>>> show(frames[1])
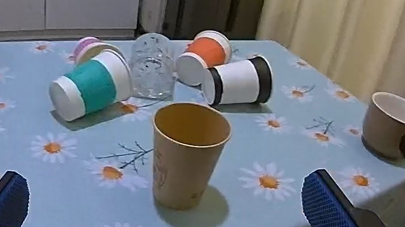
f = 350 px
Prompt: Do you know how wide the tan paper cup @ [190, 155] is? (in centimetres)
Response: 5.6 centimeters.

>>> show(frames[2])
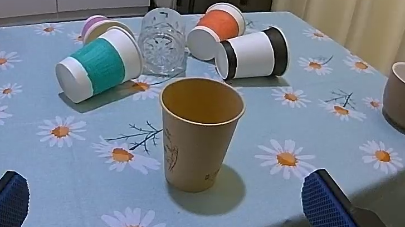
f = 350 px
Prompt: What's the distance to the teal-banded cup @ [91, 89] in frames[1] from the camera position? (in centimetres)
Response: 40.8 centimeters.

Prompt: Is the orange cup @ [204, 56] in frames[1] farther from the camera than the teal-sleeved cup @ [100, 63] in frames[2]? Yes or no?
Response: Yes.

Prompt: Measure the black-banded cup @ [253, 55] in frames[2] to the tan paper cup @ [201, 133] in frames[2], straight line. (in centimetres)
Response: 23.2 centimeters.

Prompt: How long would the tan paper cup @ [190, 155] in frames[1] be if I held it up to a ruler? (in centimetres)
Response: 10.2 centimeters.

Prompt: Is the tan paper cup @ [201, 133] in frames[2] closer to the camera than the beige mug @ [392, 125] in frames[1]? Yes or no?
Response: Yes.

